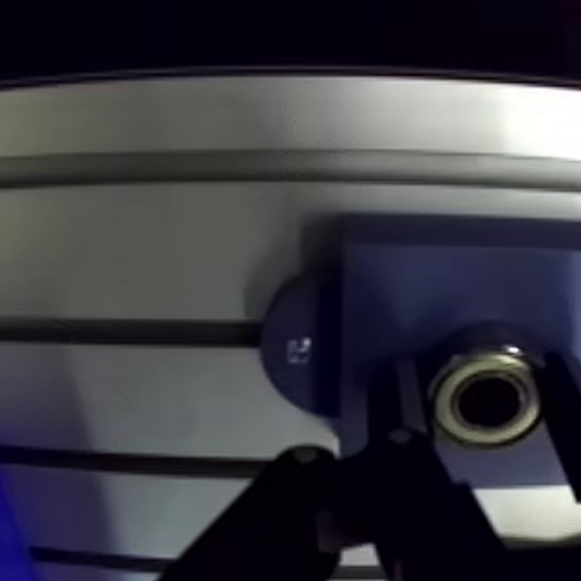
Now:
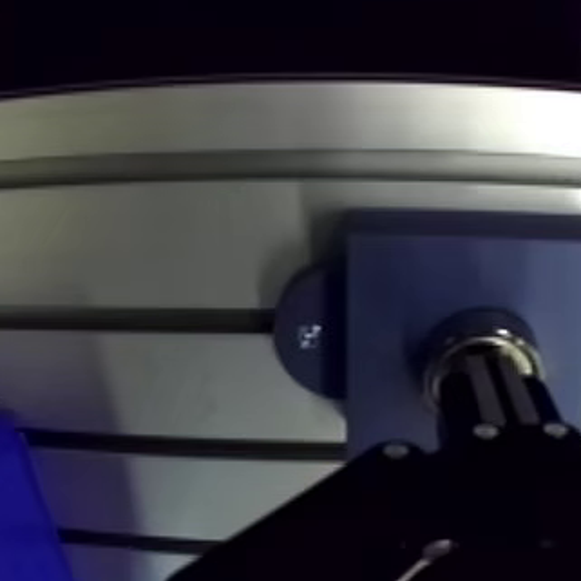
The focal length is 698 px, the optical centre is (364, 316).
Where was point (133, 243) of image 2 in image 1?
[107, 249]
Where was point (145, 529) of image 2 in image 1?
[120, 549]
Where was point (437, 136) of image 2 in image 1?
[438, 137]
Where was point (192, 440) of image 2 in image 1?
[171, 458]
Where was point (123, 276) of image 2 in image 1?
[97, 284]
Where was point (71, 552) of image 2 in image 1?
[44, 571]
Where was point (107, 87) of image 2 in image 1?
[80, 80]
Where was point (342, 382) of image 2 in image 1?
[336, 399]
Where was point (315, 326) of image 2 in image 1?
[306, 340]
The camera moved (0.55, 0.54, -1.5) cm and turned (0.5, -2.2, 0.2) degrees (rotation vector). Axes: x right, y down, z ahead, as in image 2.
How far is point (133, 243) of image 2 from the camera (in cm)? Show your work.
In image 1: (107, 249)
Lens distortion: too large to triangulate
Depth ≈ 20.5 cm
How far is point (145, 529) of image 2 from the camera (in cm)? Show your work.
In image 1: (120, 549)
Lens distortion: too large to triangulate
Depth ≈ 25.6 cm
